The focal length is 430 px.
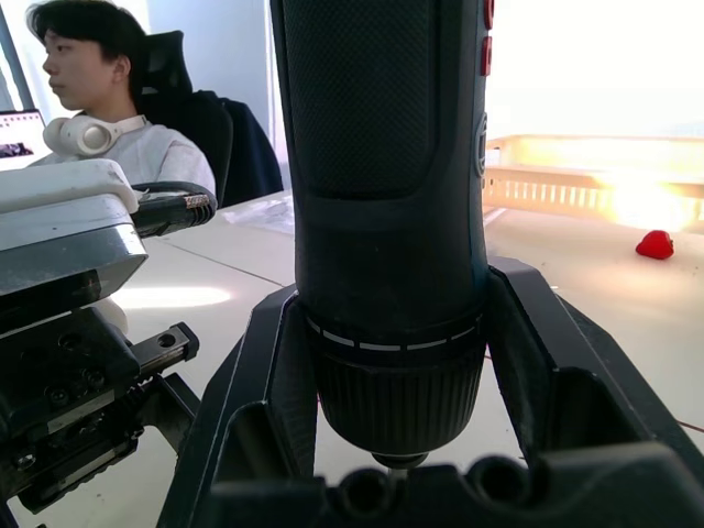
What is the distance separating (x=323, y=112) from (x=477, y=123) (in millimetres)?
24

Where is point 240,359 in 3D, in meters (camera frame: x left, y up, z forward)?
(0.018, -0.015, 0.069)

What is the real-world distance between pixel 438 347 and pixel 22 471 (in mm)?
117

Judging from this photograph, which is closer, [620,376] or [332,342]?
[620,376]

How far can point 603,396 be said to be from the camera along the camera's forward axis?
5.8cm

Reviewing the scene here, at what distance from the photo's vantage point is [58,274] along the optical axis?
86mm

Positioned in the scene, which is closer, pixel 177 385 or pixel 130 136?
pixel 177 385

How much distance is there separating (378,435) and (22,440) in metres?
0.096

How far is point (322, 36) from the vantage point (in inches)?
2.39

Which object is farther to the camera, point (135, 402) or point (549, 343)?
point (135, 402)

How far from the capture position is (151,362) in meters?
0.144

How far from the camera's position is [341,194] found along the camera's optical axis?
69 mm

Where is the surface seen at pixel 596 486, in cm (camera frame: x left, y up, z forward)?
(-2.7, -2.4, 4.6)

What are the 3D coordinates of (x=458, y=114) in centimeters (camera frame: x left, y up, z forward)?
(-1.6, 2.2, 6.4)

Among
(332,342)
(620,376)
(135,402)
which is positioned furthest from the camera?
(135,402)

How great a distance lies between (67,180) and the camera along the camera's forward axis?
0.303 feet

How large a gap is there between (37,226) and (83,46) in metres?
1.058

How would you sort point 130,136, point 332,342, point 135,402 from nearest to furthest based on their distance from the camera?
1. point 332,342
2. point 135,402
3. point 130,136

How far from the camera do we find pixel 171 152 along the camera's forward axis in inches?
33.87

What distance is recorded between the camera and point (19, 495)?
119 mm

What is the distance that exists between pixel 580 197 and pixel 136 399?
0.429 m

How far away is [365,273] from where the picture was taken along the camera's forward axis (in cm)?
7.2

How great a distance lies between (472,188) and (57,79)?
115.5 centimetres
